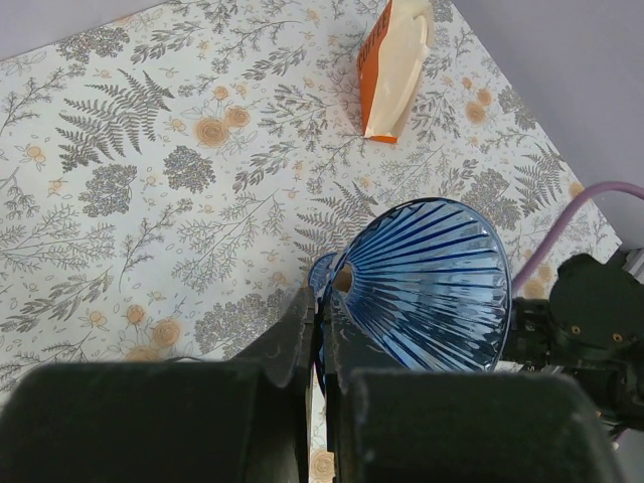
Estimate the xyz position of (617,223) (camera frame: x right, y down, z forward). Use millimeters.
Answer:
(543, -39, 717)

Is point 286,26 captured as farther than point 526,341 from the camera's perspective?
Yes

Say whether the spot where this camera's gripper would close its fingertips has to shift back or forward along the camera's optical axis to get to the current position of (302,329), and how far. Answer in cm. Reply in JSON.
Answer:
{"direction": "back", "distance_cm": 5.0}

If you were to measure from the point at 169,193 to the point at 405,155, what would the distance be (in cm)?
33.5

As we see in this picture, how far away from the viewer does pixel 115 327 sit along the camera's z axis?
16.42 inches

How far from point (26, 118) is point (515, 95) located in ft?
2.390

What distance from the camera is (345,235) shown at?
527 mm

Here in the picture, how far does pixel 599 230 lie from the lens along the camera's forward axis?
687 millimetres

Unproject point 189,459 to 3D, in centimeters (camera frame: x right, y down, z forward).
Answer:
(-1.0, 1.6, 2.9)

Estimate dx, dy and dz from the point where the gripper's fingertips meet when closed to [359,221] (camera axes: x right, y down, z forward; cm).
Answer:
(5.1, -5.1, 38.8)

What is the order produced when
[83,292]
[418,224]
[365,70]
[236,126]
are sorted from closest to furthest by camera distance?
1. [418,224]
2. [83,292]
3. [236,126]
4. [365,70]

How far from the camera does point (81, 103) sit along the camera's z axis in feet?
1.483

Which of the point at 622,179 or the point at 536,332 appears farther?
the point at 622,179

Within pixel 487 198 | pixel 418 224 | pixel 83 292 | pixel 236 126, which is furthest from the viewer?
pixel 487 198

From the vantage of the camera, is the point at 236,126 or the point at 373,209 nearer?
the point at 236,126

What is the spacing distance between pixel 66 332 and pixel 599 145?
0.831 meters

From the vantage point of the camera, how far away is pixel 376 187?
557 millimetres

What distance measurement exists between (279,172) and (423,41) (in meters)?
0.247

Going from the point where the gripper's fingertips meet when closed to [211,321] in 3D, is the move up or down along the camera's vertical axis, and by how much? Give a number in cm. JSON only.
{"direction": "down", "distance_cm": 6.8}

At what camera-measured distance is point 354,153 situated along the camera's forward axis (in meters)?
0.557

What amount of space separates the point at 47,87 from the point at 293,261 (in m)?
0.347

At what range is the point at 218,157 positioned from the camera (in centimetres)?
49.2

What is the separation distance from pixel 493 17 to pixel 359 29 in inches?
10.10

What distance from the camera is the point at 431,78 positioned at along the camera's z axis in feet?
2.074

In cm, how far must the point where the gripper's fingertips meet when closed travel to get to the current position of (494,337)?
8.1

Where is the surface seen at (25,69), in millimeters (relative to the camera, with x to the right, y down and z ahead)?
(-337, -199, 440)

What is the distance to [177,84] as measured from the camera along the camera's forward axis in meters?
0.494
